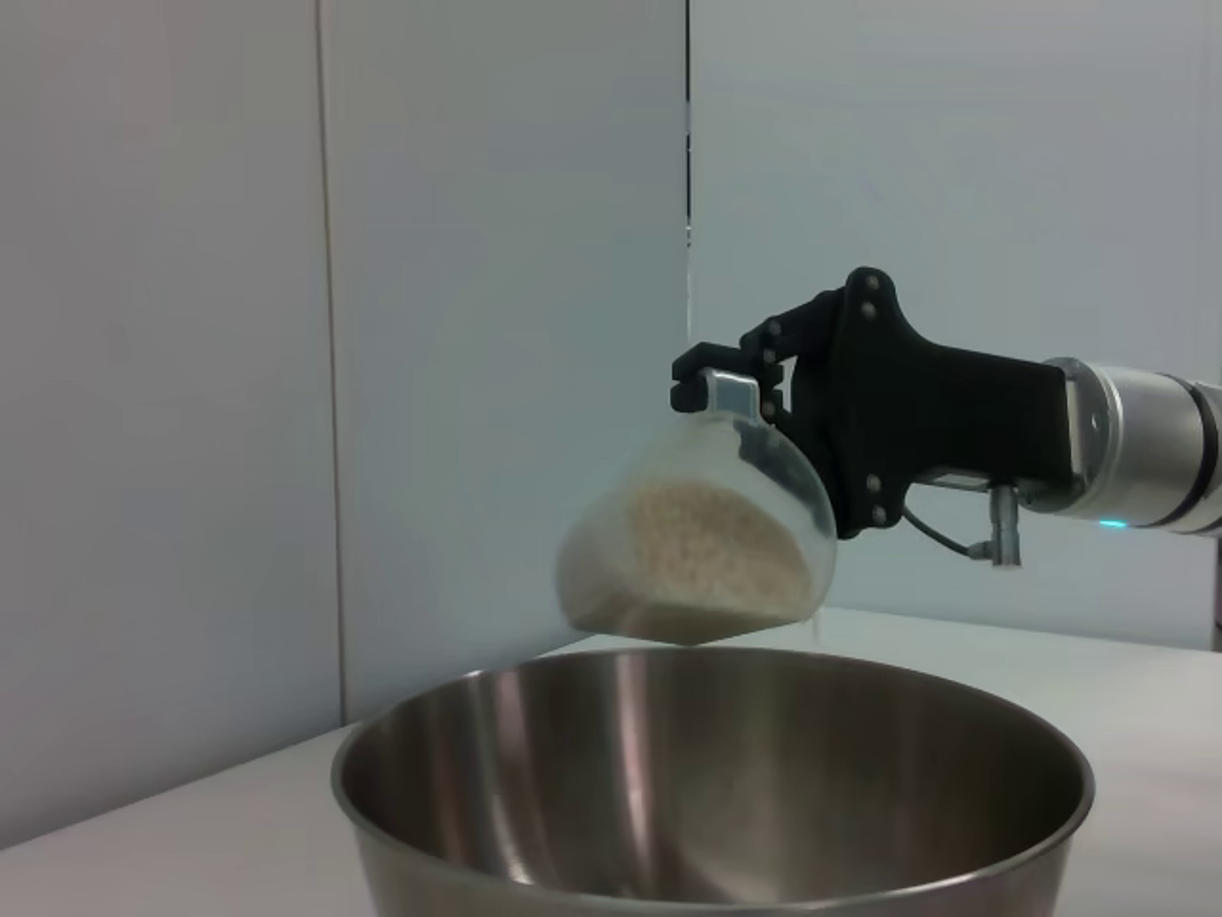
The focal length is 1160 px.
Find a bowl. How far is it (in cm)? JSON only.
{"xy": [711, 778], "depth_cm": 43.9}
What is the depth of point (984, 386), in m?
0.404
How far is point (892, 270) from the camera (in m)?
0.879
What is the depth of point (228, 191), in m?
0.594
